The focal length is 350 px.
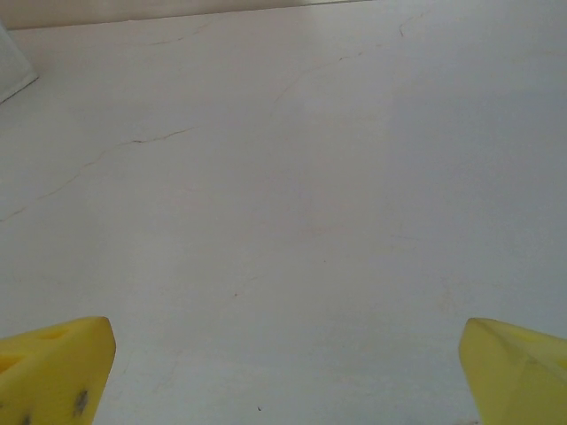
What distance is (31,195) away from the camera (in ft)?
0.829

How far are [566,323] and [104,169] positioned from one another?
0.950ft

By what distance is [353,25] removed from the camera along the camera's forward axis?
34.4 cm

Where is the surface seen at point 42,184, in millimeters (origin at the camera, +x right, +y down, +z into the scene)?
(-180, -21, 258)

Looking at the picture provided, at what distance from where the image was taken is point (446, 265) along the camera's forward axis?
17.4 centimetres

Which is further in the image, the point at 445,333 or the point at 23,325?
the point at 23,325

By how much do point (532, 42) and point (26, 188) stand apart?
41.7cm

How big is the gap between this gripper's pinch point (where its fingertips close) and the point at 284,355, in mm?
71

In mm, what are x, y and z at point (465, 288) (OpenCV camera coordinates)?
(88, 36, 165)

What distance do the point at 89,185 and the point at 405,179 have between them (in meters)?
0.218

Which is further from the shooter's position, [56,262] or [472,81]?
[472,81]

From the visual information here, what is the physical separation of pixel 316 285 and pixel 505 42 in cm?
27.0

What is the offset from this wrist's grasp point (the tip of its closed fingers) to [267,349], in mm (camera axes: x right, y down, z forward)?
(-8, 30, 67)

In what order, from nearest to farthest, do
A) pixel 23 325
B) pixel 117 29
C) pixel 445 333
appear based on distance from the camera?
pixel 445 333
pixel 23 325
pixel 117 29

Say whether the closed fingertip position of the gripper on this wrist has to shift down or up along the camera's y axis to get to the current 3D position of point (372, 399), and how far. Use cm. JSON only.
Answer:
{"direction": "down", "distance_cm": 4.3}

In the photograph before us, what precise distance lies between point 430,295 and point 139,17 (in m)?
0.471

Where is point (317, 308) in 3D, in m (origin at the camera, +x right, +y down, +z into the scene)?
(0.017, 0.047, 0.169)

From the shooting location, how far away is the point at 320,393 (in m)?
0.146

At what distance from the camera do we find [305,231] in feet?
0.651

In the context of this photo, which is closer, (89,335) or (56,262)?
(89,335)

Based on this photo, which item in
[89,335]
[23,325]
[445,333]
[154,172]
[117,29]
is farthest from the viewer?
[117,29]

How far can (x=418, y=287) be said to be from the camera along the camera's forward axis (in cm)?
16.9

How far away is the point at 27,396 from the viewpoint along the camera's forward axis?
0.214 feet

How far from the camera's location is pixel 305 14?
1.230ft

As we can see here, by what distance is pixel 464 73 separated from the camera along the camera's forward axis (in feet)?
0.885

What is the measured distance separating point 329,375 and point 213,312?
6.4 cm

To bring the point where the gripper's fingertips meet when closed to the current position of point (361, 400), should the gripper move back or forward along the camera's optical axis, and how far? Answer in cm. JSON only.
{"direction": "forward", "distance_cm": 4.8}
